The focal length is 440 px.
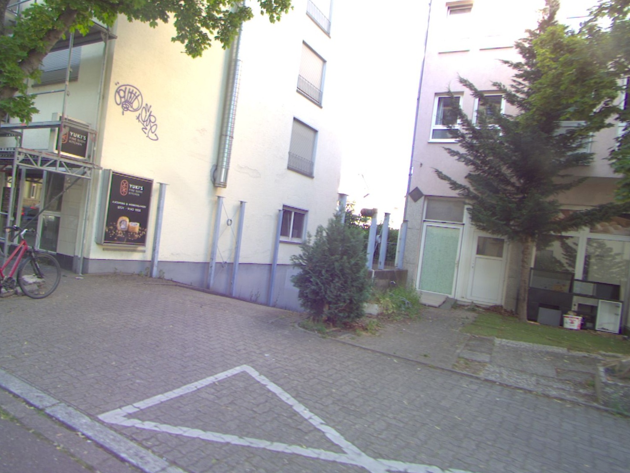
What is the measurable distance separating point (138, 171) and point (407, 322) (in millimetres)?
6991

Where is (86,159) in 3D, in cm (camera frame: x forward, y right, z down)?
(934, -509, -164)

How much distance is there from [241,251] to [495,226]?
24.3 ft

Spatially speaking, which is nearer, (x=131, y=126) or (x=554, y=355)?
(x=554, y=355)

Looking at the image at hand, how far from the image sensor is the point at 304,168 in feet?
56.3

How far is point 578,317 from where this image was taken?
11193 mm

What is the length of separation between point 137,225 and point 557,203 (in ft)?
34.0

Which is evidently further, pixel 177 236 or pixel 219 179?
pixel 219 179

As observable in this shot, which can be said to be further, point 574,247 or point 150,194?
point 574,247

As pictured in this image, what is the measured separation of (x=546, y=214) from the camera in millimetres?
9928

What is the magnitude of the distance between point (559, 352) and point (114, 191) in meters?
9.11

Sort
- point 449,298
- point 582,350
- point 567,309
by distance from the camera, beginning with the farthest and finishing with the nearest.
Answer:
1. point 449,298
2. point 567,309
3. point 582,350

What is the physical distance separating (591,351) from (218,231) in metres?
9.11

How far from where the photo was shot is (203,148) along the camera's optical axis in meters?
12.0

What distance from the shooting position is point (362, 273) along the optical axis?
23.0 feet

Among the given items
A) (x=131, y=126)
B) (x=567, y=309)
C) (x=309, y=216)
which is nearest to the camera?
(x=131, y=126)

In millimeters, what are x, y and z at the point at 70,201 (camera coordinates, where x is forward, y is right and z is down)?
(9717, -5720, -777)

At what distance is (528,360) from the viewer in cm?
669

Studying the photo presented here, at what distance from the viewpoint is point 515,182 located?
10943mm

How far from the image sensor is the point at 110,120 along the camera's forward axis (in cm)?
941

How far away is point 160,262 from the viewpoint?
11.1 meters

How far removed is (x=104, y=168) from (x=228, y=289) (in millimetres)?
5536

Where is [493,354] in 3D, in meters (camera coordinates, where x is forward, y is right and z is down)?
(6.94, 2.71, 1.74)
